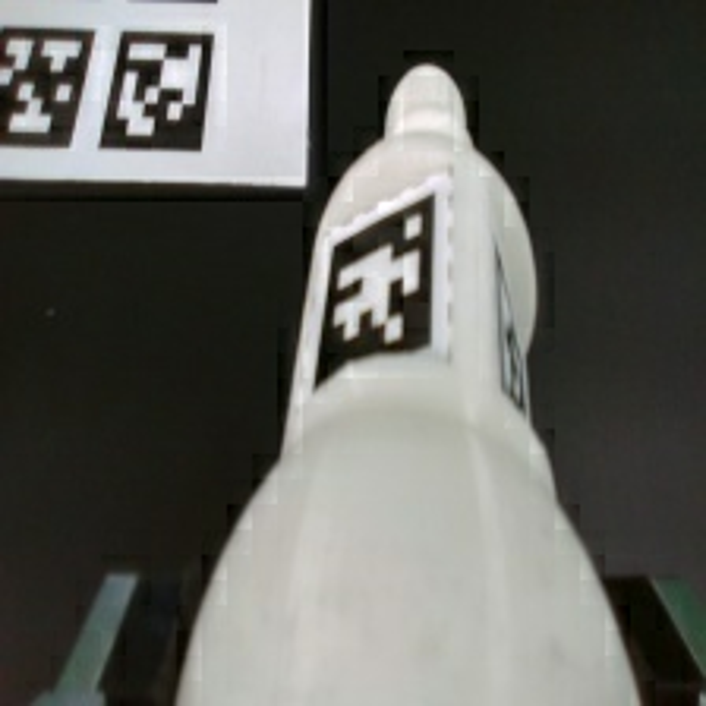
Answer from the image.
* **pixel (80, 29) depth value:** 0.263 meters.
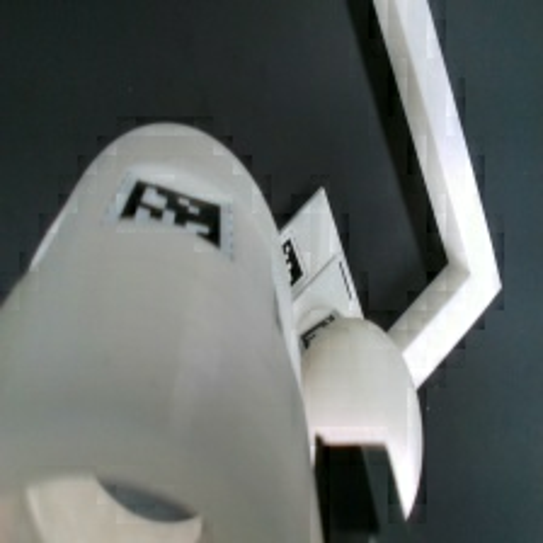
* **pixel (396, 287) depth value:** 0.309 meters.
